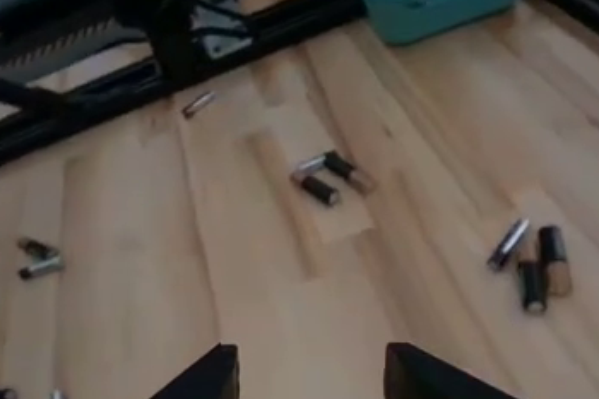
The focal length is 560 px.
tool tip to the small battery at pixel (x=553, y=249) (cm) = 30
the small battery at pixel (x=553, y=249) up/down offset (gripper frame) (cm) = down 6
